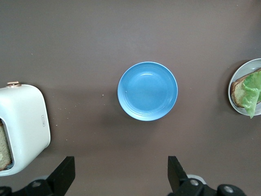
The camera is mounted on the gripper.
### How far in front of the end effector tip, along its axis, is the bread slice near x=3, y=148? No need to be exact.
8in

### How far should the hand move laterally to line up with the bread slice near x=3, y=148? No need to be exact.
12in left

